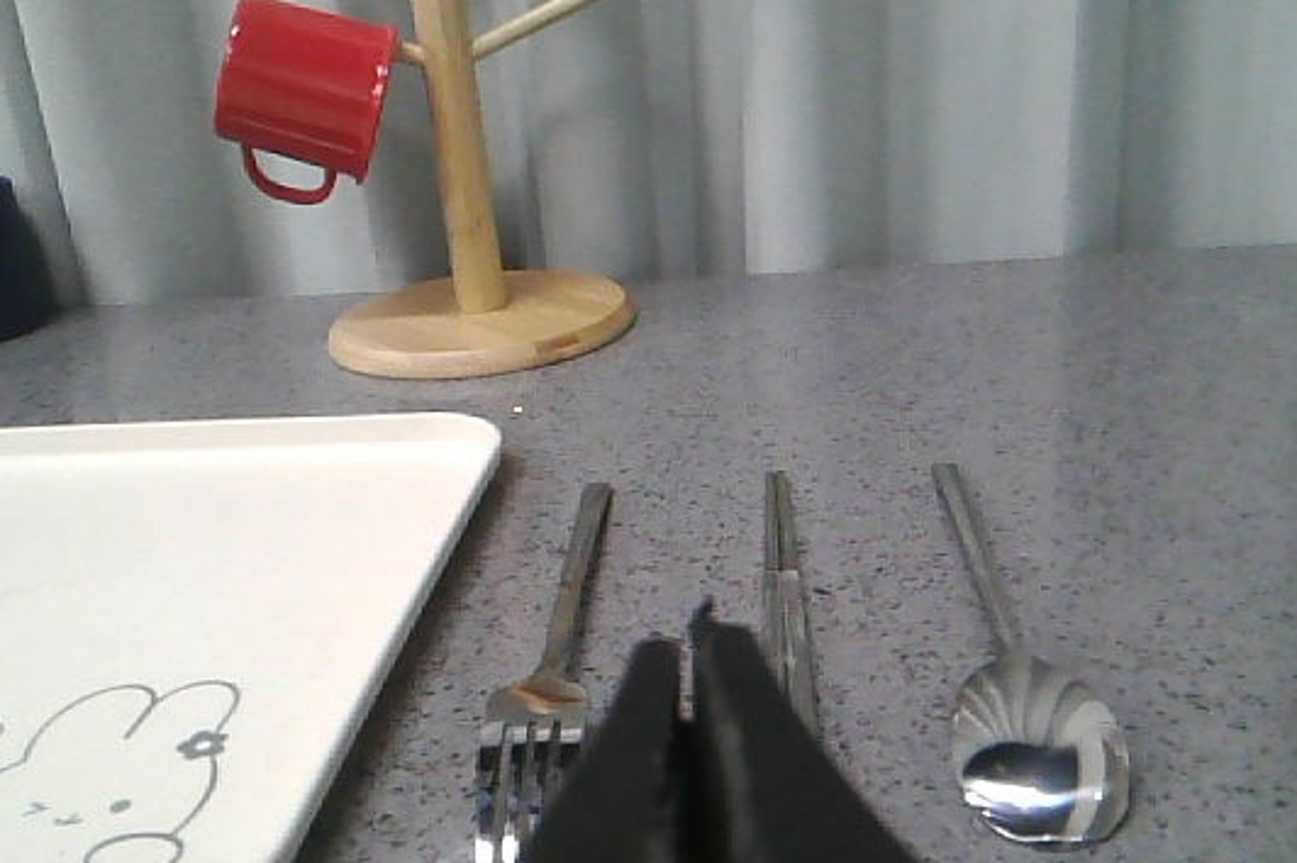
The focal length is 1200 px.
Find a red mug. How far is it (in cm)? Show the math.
Location: (303, 74)
Endpoints: (217, 84), (378, 122)
Apparent size = √((378 − 217)² + (122 − 84)²) = 165 px
True size ≈ 6.8 cm
Depth = focal length × true size / apparent size = 1200 × 6.8 / 165 = 49.5 cm
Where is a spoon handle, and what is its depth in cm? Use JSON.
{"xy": [949, 476], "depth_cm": 40.5}
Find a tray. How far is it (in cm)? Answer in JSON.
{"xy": [157, 617], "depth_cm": 35.1}
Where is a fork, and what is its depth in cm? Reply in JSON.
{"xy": [537, 715], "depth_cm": 26.5}
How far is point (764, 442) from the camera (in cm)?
44.5
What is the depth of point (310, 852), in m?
0.256
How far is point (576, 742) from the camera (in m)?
0.259
